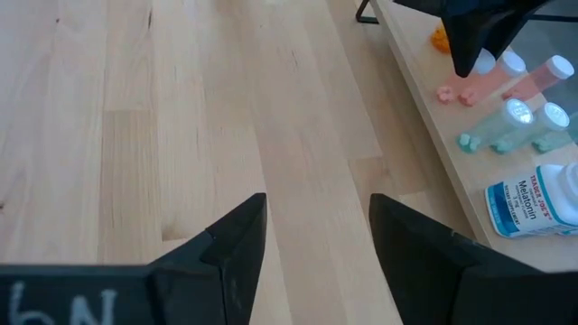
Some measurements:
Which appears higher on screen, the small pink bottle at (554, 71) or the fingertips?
the small pink bottle at (554, 71)
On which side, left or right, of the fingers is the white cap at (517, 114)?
right
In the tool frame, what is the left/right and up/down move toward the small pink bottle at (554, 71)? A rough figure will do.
269 mm to the right; 37 mm up
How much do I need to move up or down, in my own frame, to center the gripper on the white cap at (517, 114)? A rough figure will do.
6 mm up
